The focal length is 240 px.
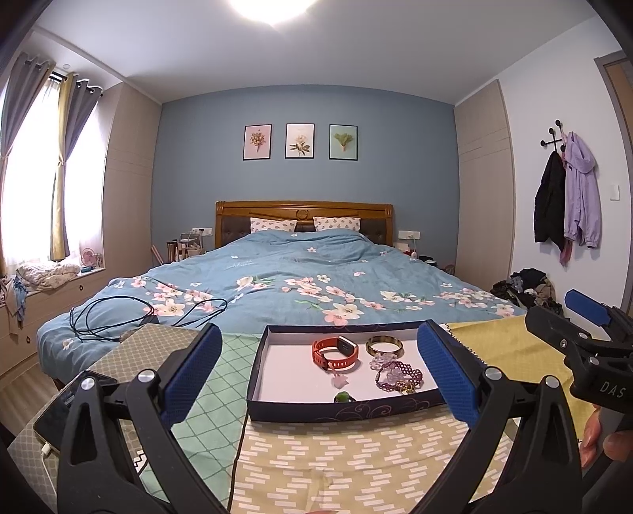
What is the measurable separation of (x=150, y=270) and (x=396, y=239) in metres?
2.251

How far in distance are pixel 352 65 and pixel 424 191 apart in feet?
5.050

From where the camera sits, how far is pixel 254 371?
26.0cm

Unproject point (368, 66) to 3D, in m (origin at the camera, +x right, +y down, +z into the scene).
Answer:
(0.484, -1.831, 1.812)

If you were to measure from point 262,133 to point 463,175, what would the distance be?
2281 mm

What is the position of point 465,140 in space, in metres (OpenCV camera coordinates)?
(1.666, -1.303, 2.177)

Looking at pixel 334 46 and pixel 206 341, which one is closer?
pixel 206 341

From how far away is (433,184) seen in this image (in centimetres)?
243.0

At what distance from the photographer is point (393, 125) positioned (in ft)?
7.643

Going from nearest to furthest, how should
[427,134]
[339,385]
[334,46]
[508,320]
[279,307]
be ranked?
[339,385] → [508,320] → [279,307] → [334,46] → [427,134]

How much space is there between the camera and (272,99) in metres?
2.265

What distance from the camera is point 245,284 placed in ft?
2.996

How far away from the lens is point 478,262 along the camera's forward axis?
2.109m

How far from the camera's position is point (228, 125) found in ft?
7.524

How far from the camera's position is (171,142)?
2.291 metres

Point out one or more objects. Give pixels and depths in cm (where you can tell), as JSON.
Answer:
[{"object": "phone", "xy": [55, 419]}, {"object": "gold-brown bangle", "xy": [384, 345]}, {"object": "red watch", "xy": [336, 352], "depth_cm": 36.2}, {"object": "shallow dark-blue box", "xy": [348, 411], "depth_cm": 21.2}, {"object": "pink pendant", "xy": [339, 380], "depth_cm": 28.4}]

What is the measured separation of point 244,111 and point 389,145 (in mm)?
1643

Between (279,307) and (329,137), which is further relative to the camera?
(329,137)
